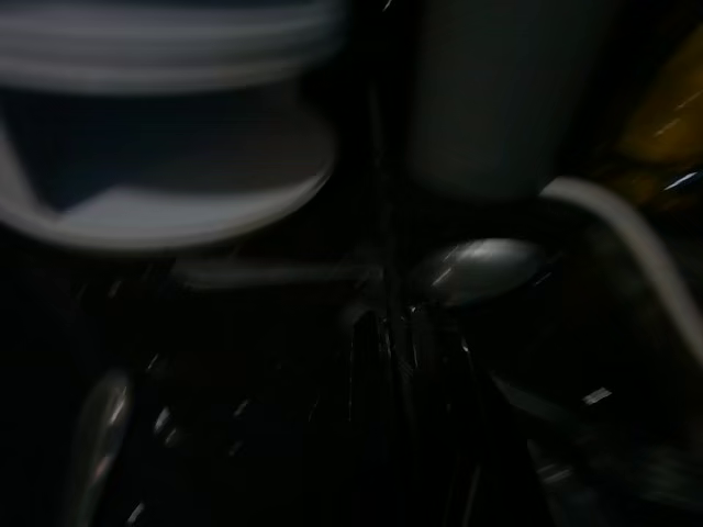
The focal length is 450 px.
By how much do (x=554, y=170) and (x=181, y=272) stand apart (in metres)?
0.267

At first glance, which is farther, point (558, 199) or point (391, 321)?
point (558, 199)

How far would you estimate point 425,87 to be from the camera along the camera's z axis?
0.943 feet

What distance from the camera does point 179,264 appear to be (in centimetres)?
24.7

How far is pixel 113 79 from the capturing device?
0.605 feet

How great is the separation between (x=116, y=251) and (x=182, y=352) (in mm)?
78

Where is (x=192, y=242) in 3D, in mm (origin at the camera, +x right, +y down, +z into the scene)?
(-90, -13, 245)

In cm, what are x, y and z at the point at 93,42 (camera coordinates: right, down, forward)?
(-10.8, -9.3, 18.2)

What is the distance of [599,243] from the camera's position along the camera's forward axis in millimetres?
305

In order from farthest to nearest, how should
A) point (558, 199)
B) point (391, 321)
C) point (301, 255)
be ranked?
point (558, 199), point (301, 255), point (391, 321)

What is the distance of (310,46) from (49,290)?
184 mm

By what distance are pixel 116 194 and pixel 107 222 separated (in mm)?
23

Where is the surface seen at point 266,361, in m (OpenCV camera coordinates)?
(-0.039, 0.043, 0.198)

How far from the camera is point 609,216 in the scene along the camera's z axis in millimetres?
322

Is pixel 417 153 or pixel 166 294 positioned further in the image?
pixel 417 153

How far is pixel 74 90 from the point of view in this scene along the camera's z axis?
0.601 feet

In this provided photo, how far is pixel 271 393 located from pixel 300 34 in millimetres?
170

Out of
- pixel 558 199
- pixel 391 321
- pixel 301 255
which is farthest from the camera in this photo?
pixel 558 199

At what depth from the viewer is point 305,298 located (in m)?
0.231

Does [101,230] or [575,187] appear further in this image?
[575,187]

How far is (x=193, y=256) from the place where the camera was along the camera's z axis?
0.252 meters

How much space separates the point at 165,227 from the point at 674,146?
36.3cm

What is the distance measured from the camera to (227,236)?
256 mm
